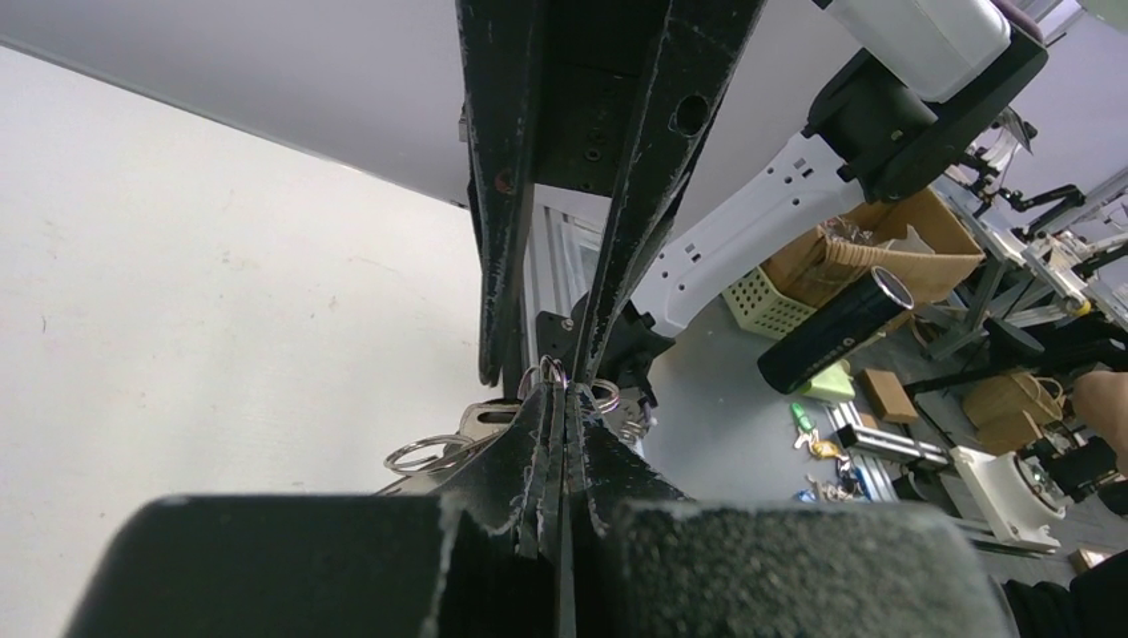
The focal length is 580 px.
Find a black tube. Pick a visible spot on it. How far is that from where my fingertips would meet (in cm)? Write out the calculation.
Where the fingertips would meet: pixel (565, 396), depth ~ 14.9 cm
Black tube: pixel (875, 298), depth ~ 71.0 cm
Ahead = object depth - fingertip depth = 71.0 - 14.9 = 56.1 cm
Right of the fingertips ~ 37.8 cm
Down from the fingertips ~ -5.1 cm
Distance = sqrt(ahead**2 + right**2 + down**2) = sqrt(56.1**2 + 37.8**2 + (-5.1)**2) = 67.8 cm
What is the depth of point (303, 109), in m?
0.633
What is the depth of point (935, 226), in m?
0.881
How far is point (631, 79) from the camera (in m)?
0.151
